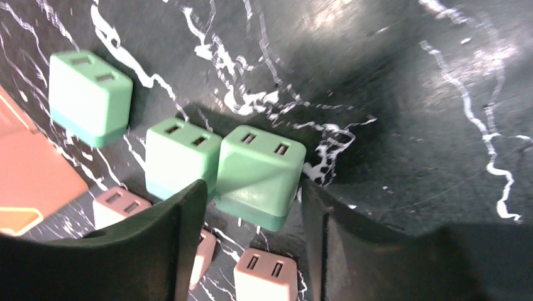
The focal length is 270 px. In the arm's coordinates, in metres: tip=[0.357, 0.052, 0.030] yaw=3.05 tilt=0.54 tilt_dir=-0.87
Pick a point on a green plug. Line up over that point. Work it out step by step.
Green plug: at (261, 172)
Spot straight below the gripper: (252, 185)
Offset right in the image ≈ 0.009 m
Offset up in the image ≈ 0.015 m
Image right, in the arm's axes = (cos(yaw), sin(yaw)) = (cos(3.05), sin(3.05)) = (-0.996, 0.091)
Image up, in the arm's axes = (-sin(yaw), cos(yaw)) = (-0.091, -0.996)
Move = offset right × image right + offset up × image up = 0.009 × (-0.996, 0.091) + 0.015 × (-0.091, -0.996) = (-0.010, -0.014) m
New position = tip + move = (0.357, 0.052) + (-0.010, -0.014) = (0.347, 0.038) m
Length of the move = √((-0.010)² + (-0.014)²) = 0.017 m
Lined up already (within 0.02 m)? 0.017 < 0.02, so yes
